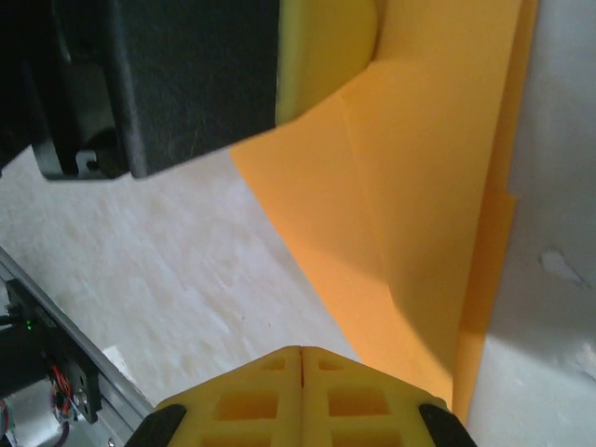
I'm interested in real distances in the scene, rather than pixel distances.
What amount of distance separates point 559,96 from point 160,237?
179mm

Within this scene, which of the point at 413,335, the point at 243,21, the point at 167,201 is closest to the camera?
the point at 243,21

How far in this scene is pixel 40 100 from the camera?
0.074m

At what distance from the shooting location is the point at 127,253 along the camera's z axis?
0.225 m

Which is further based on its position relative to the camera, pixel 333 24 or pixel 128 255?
pixel 128 255

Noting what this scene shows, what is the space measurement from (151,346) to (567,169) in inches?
9.36

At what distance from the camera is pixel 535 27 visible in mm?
78

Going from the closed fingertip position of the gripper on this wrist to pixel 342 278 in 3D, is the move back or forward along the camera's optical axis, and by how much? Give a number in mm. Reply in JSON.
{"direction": "forward", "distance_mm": 35}

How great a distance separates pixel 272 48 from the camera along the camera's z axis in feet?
0.238

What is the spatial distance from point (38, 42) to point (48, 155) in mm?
23

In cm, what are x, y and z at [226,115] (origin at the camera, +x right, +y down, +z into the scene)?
(-1.5, -2.4, 7.8)

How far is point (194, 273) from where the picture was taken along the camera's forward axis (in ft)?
0.604

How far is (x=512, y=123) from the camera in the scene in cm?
8.5

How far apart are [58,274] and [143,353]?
0.449 ft

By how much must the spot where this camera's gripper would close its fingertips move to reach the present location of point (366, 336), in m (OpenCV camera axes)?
(0.023, 0.003, 0.034)

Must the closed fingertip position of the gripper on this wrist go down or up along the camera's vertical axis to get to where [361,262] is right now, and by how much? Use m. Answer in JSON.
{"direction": "up", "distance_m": 0.024}

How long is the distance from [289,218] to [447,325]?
6.4 centimetres

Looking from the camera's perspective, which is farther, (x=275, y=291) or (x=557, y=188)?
(x=275, y=291)

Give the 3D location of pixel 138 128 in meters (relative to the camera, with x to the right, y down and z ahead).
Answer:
(-0.033, -0.020, 0.075)

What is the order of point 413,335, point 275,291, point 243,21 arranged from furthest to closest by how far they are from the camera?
point 275,291 → point 413,335 → point 243,21

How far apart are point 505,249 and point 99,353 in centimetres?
32.0

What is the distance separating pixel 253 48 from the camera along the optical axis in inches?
2.82

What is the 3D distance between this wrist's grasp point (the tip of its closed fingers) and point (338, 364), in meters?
0.017

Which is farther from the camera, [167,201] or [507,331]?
[167,201]

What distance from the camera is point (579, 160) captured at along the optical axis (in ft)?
0.261

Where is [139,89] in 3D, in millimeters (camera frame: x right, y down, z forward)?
(-31, -27, 71)

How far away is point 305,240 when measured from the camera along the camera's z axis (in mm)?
134
